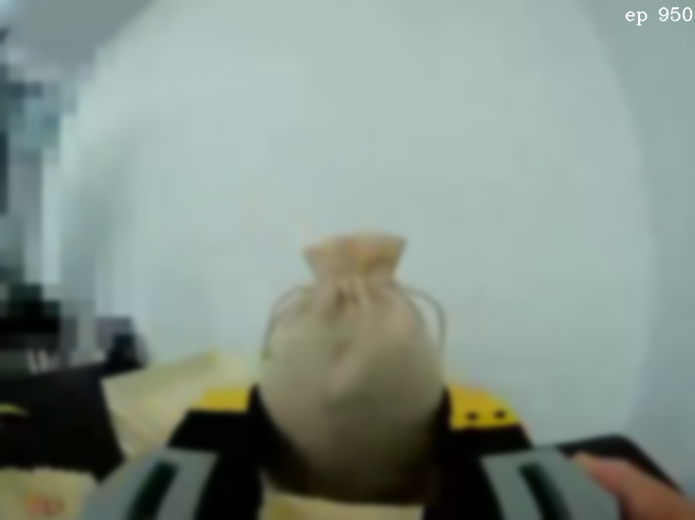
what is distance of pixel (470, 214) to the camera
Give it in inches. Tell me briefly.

Estimated at 15.6 inches.

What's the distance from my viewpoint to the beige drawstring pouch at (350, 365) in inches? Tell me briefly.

Close to 3.4 inches.

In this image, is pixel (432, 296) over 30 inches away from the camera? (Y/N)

N

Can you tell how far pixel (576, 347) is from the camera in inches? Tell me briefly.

Looks like 13.1 inches.

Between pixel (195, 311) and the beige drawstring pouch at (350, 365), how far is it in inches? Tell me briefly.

~21.1 inches

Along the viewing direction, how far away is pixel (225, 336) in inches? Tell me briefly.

Around 19.6 inches.

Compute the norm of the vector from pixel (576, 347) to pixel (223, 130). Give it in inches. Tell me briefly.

The distance is about 30.6 inches.

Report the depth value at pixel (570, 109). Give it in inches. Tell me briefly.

That's 13.4 inches.

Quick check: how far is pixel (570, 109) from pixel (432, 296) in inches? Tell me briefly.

About 16.5 inches, straight-line.

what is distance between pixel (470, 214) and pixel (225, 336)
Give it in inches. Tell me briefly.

About 18.6 inches.

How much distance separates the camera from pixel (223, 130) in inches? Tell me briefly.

Somewhere near 20.8 inches.

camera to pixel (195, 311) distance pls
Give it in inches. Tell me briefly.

Roughly 20.4 inches.

